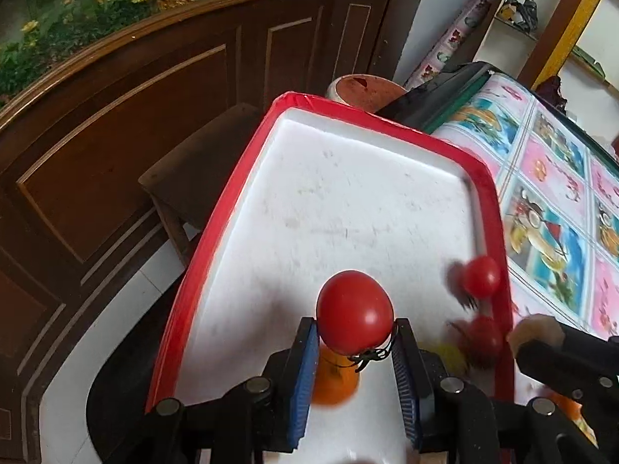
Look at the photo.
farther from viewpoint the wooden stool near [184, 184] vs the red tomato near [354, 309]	the wooden stool
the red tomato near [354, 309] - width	1.1 inches
